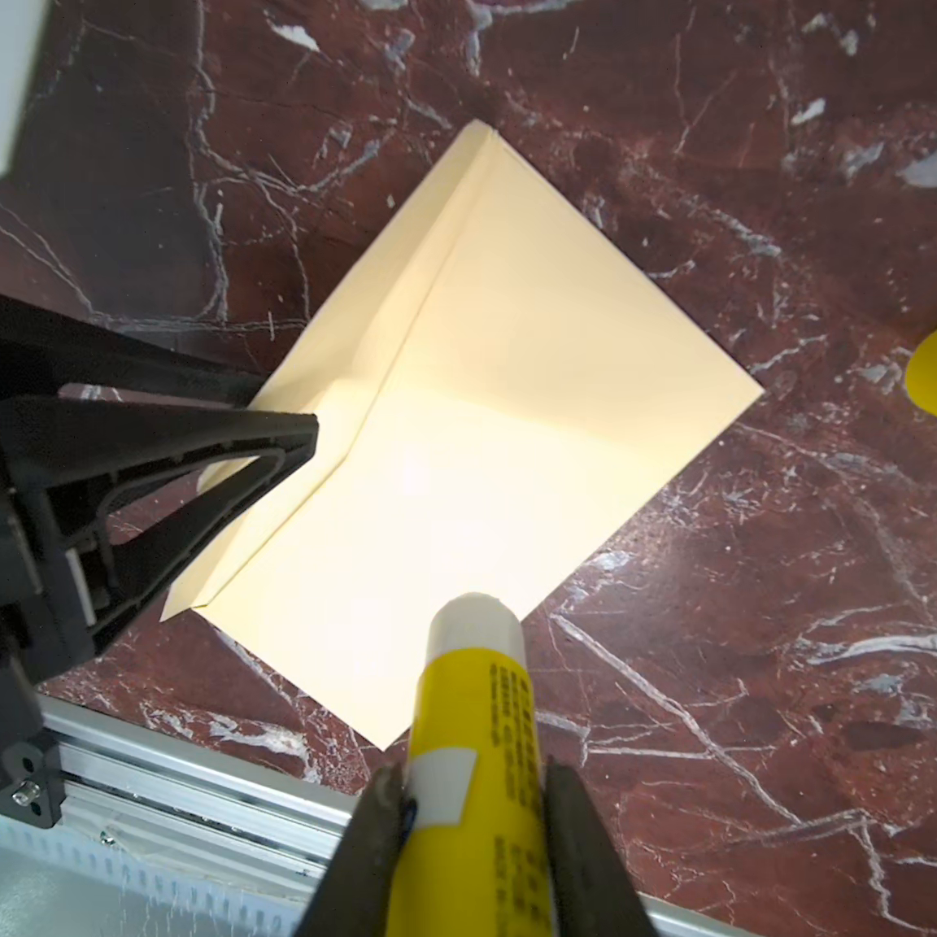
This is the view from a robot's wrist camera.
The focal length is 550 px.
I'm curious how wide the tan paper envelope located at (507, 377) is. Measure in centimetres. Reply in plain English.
About 12.6 centimeters across.
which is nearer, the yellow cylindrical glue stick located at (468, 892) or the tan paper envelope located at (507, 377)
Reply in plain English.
The yellow cylindrical glue stick is closer.
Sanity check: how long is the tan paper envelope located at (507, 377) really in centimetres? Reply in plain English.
21.7 centimeters or so.
